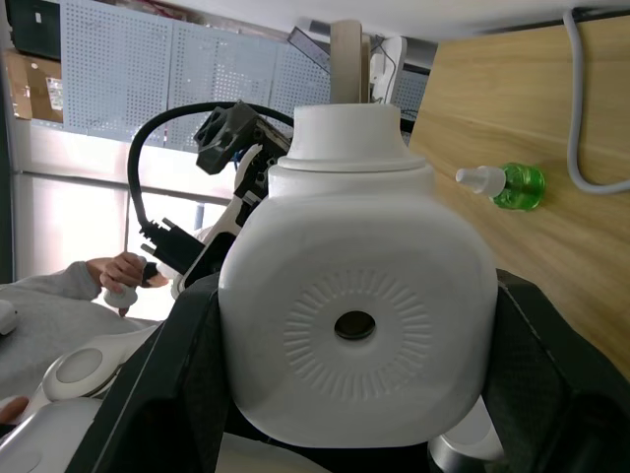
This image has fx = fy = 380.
Which vertical edge of the frame is not the closest one to the white cap at pixel (486, 179), left or right?
Left

Is the right half of the image free of the white cap at pixel (486, 179)?
No

